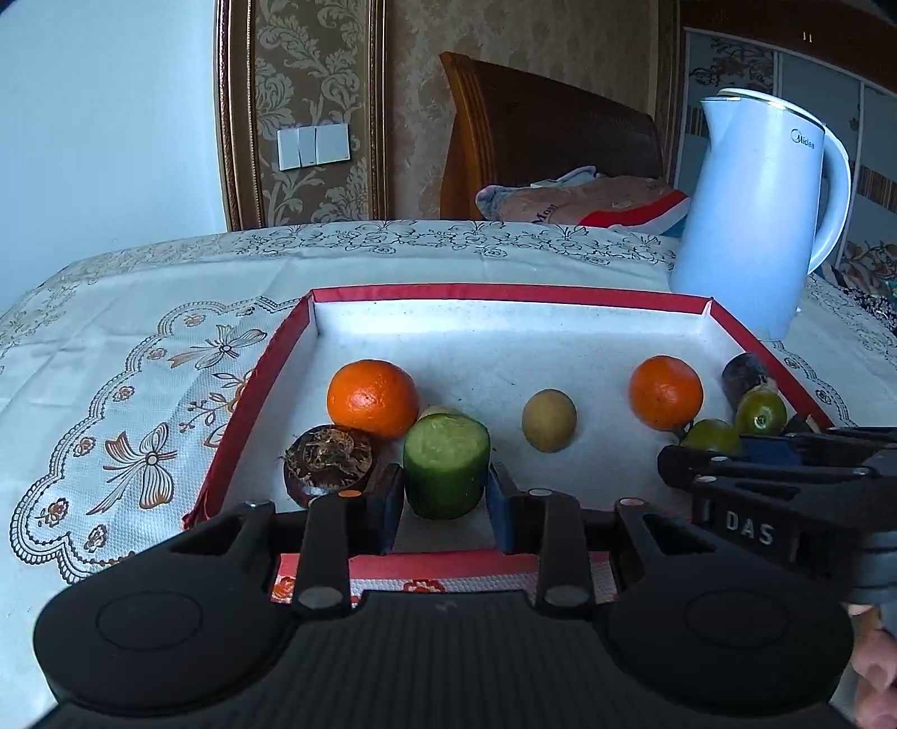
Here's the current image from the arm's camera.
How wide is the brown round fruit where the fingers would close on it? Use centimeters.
Best guess: 2.7 cm.

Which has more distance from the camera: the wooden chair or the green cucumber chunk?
I'd go with the wooden chair.

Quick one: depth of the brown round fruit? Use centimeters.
19.3 cm from the camera.

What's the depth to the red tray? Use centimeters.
It's 28.5 cm away.

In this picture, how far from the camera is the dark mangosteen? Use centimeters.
Close to 16.4 cm.

